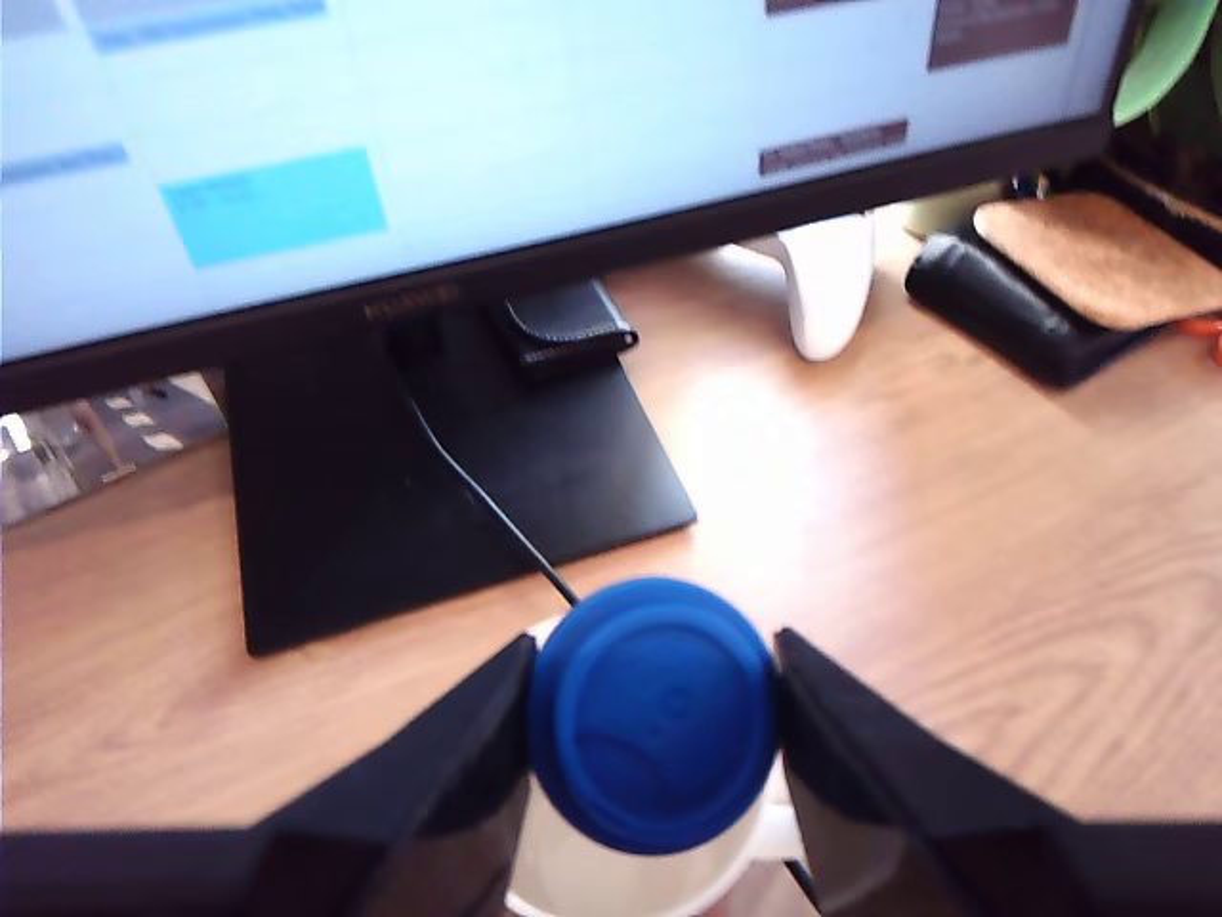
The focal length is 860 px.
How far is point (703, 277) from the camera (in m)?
0.49
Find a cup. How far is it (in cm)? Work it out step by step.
Pixel: (655, 803)
Edges: (531, 747), (776, 747)
Apparent span = 776 - 531 = 245 px
Real span ≈ 3.2 cm
Distance = focal length · real span / apparent span = 860 · 3.2 / 245 = 11.2 cm
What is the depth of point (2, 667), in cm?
33.9
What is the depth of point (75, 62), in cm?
22.7
